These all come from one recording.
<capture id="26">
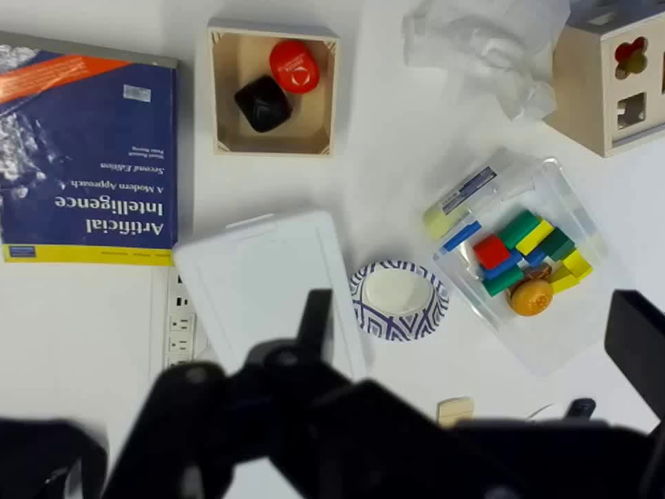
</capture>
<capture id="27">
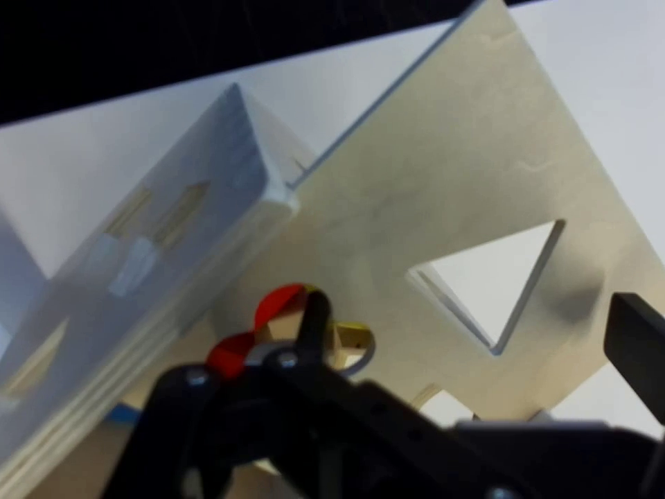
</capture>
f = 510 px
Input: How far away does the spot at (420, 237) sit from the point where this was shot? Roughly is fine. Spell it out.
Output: six inches
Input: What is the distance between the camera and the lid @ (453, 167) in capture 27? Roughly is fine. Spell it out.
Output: five inches
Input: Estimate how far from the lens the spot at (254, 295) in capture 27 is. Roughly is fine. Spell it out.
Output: six inches
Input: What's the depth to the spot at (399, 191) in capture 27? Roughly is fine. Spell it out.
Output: five inches
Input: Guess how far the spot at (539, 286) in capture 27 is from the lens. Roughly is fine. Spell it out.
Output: seven inches
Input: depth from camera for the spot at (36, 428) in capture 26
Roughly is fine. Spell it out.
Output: thirty-two inches
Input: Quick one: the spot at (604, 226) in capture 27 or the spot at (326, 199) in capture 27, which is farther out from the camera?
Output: the spot at (604, 226) in capture 27
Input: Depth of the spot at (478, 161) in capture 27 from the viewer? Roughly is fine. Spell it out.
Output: five inches
